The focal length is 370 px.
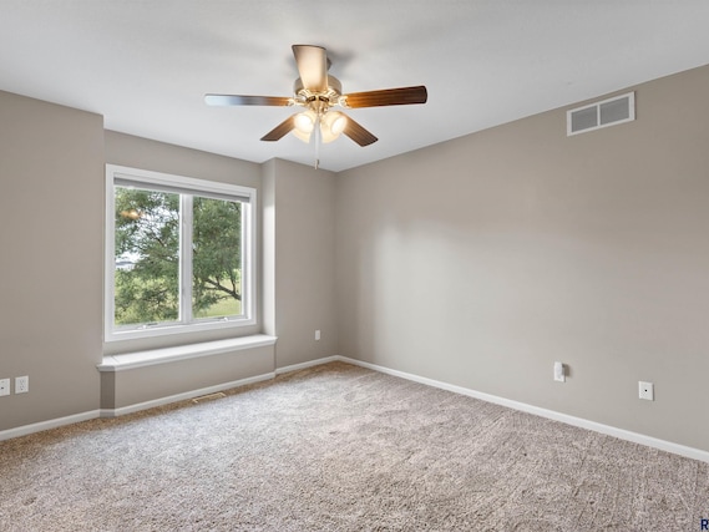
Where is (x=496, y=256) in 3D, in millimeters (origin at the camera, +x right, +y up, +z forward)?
(1286, 90, 3385)

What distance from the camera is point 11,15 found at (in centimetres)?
180

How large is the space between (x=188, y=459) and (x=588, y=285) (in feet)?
10.2

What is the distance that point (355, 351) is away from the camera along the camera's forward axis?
465cm

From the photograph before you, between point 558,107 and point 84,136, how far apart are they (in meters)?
3.87

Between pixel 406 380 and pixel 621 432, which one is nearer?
pixel 621 432

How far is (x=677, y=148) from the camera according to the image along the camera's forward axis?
251 cm

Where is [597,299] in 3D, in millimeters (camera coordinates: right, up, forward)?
(1818, -253, 2826)

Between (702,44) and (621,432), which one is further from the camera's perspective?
(621,432)

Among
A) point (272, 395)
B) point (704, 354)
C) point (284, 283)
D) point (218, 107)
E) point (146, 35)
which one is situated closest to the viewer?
point (146, 35)

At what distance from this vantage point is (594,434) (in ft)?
9.06

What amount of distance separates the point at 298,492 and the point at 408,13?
2.62 meters

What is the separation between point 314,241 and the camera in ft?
15.3

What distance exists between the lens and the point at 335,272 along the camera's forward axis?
4884 mm

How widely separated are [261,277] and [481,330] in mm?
2562

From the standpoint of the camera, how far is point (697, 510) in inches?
76.3

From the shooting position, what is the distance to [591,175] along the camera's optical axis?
285 cm

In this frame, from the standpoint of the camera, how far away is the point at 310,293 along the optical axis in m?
4.62

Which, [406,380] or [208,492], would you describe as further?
[406,380]

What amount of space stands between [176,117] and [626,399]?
4134 mm

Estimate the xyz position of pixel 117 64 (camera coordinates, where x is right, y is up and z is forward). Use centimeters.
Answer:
(-151, 128, 226)

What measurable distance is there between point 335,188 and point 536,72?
284 cm

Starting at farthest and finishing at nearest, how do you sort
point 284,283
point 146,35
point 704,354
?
point 284,283
point 704,354
point 146,35
